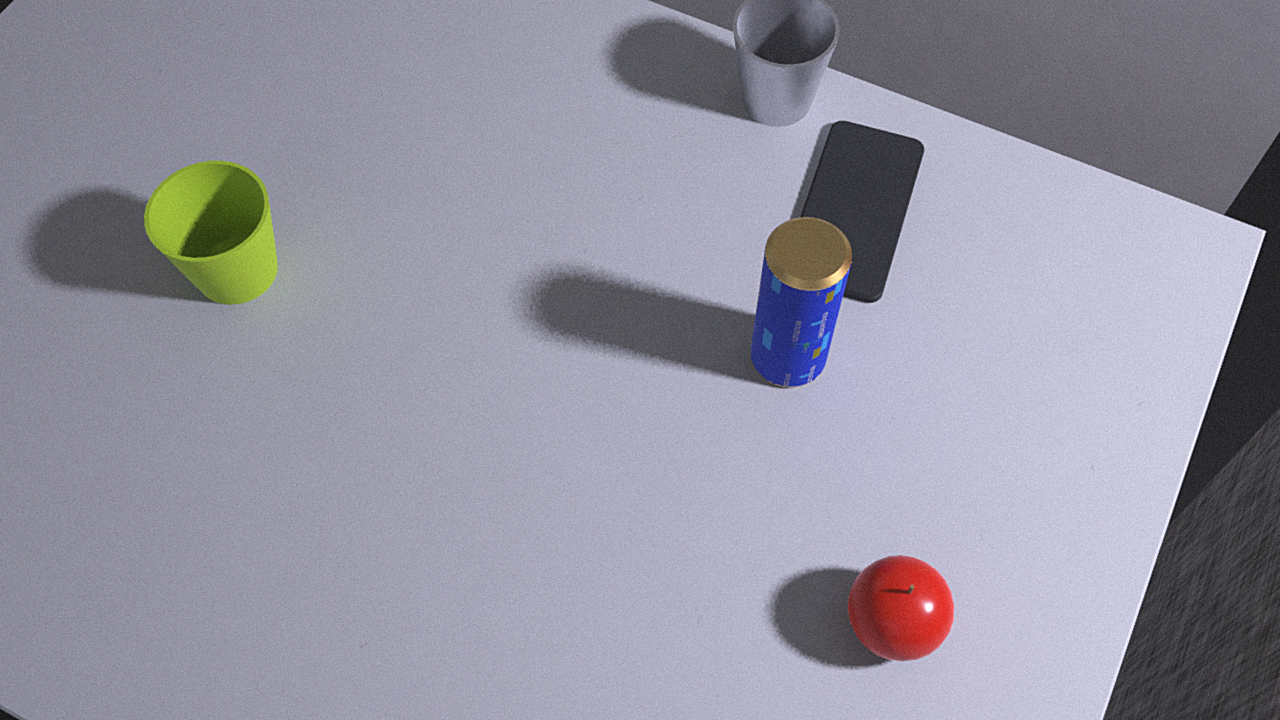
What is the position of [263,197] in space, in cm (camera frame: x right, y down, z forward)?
(-25.7, -11.1, 89.0)

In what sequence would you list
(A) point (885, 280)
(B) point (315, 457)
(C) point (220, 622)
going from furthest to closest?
(A) point (885, 280)
(B) point (315, 457)
(C) point (220, 622)

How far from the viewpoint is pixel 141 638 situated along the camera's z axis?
0.815 metres

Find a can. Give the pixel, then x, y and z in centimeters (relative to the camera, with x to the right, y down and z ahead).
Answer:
[799,300], at (9.7, -3.6, 79.5)

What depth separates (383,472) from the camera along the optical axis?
2.849 ft

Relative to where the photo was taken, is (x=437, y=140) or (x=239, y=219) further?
(x=437, y=140)

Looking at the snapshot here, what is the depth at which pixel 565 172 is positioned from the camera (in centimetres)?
98.7

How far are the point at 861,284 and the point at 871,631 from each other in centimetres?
26.6

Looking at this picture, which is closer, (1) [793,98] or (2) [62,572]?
(2) [62,572]

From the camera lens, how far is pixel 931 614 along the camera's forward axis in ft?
2.507

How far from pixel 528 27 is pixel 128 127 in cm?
32.2

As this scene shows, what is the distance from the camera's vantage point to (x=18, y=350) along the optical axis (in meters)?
0.915

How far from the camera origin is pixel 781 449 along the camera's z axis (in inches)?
34.47

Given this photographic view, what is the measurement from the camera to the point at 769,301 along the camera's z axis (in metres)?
0.817

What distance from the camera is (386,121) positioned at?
1.012m

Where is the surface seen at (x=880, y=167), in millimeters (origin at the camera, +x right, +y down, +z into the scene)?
(180, -144, 978)

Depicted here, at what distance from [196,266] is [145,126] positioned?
20.5cm

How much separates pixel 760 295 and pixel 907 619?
219 millimetres
